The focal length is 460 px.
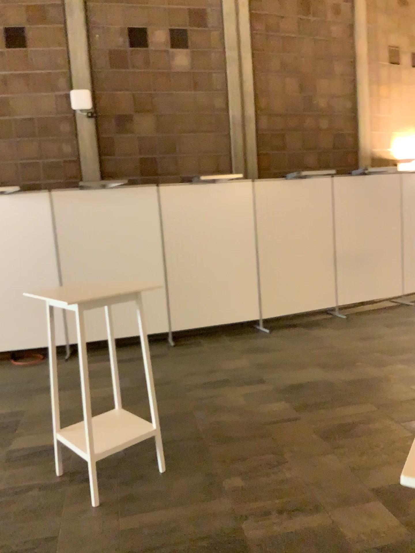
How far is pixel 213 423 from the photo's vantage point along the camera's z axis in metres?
3.46

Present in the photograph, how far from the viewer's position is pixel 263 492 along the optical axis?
260cm

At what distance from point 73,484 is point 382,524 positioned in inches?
68.3

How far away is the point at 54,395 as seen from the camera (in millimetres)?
2844

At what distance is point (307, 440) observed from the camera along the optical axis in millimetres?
3117

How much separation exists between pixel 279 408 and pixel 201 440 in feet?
2.48

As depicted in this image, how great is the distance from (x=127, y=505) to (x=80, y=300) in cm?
116

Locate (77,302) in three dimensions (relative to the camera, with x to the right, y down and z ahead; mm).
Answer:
(-733, 182, 2646)

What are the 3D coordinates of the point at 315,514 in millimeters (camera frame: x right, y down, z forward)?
(561, 1255, 2391)

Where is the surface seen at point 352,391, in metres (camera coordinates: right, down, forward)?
(1.22, 1.01, 3.89)

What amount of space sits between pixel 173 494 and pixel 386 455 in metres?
1.32

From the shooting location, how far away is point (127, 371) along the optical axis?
469 centimetres

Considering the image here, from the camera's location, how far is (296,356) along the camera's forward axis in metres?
4.88

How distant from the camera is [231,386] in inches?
164

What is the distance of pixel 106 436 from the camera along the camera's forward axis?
9.31 feet

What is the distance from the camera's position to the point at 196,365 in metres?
4.84
